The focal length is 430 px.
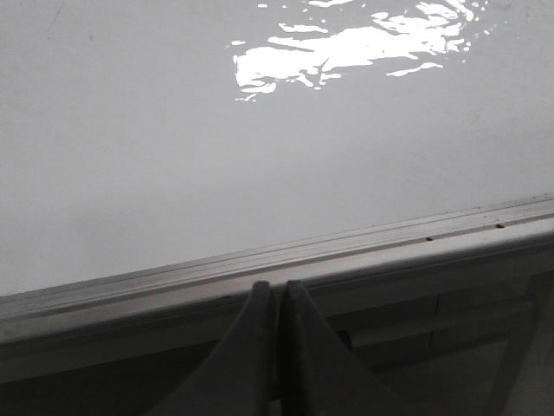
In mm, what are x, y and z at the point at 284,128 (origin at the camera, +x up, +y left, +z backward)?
(29, -3, -203)

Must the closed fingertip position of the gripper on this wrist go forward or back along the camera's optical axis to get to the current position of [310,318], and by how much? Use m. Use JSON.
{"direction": "back", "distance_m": 0.025}

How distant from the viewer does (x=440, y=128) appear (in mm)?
205

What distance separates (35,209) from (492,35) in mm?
233

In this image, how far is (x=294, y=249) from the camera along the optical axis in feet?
0.637

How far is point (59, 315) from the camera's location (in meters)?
0.178

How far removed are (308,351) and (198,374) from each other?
0.021 m

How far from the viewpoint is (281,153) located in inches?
7.91

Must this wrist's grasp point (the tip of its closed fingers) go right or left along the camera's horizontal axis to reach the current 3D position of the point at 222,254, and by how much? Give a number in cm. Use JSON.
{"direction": "left", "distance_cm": 2.5}

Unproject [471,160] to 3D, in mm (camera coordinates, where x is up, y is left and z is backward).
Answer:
(14, -92, -203)

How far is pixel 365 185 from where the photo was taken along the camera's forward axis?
20.0cm

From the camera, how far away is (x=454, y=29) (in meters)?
0.214

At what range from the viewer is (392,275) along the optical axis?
19.4 centimetres

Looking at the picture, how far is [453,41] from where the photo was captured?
21.3 cm

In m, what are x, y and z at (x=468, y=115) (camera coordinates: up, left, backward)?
(0.036, -0.092, -0.207)

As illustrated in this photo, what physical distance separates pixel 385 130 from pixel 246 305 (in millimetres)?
134

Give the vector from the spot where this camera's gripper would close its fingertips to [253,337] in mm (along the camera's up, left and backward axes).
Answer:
(5, 4, 34)

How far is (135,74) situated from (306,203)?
102 millimetres

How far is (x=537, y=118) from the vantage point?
209 millimetres

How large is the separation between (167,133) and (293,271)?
8.7 centimetres

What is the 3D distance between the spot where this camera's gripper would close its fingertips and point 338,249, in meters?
0.083

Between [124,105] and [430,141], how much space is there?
0.146 meters
